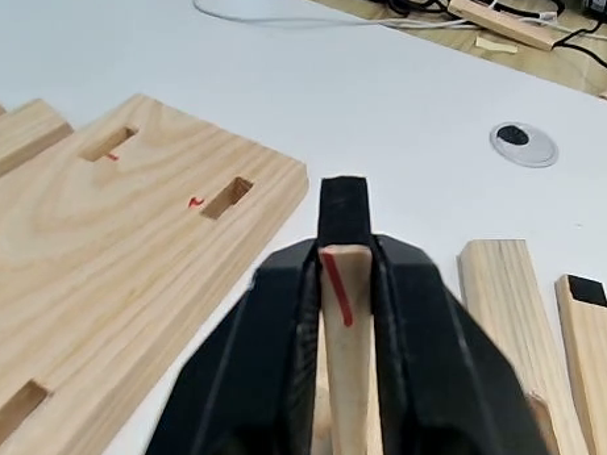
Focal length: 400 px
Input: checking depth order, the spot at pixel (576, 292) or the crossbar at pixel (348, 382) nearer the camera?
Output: crossbar at pixel (348, 382)
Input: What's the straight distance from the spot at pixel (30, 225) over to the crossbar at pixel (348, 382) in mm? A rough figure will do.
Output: 196
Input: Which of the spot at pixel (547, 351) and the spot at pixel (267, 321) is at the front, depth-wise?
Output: spot at pixel (267, 321)
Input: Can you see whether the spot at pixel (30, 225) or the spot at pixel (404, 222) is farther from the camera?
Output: spot at pixel (404, 222)
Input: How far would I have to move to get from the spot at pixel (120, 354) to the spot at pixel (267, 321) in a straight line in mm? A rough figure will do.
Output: 139
